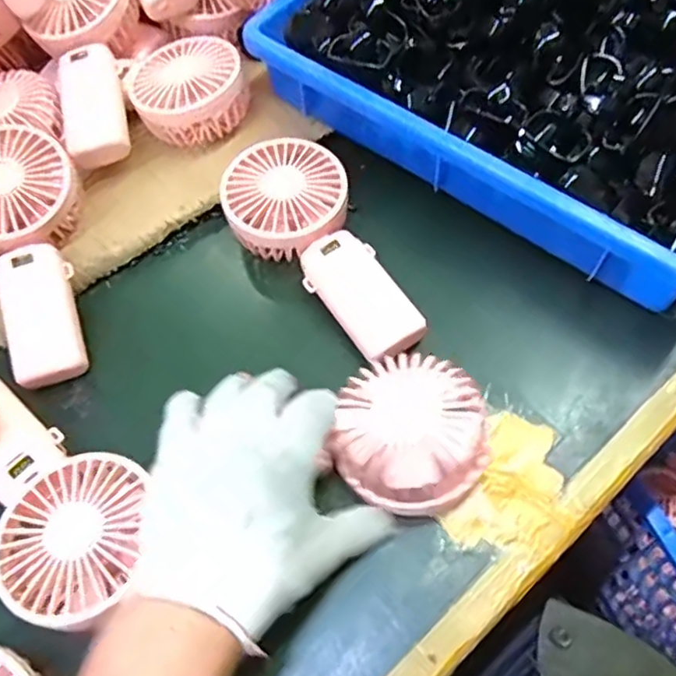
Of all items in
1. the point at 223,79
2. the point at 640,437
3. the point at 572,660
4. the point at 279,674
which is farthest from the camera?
the point at 223,79

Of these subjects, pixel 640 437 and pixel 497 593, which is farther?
pixel 640 437

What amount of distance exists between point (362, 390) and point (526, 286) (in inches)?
5.94

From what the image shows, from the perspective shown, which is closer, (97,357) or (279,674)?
(279,674)

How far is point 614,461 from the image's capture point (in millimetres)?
359

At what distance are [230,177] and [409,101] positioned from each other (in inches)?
5.48

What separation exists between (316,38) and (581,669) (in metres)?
0.47

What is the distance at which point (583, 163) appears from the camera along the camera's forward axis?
1.308 feet

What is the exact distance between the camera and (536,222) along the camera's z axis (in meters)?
0.41

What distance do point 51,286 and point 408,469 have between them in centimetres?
26.4

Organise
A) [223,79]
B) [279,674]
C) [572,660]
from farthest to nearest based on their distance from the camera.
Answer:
[223,79], [572,660], [279,674]

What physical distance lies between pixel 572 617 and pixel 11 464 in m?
0.37

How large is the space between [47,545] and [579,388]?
315 millimetres

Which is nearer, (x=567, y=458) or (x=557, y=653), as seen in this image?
(x=567, y=458)

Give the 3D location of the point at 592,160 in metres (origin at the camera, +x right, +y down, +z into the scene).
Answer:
(0.169, -0.117, 0.413)

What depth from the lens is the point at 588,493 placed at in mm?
352

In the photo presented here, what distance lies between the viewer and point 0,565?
0.32 meters

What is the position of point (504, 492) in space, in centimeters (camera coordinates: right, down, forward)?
(9.5, 8.8, 35.5)

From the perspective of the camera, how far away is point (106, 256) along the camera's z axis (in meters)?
0.45

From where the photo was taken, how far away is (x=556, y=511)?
0.35 meters

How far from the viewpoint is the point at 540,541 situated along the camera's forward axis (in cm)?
34.3

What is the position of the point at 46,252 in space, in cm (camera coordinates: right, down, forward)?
(-19.7, -5.8, 42.1)

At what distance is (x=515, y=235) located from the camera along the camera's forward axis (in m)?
0.44
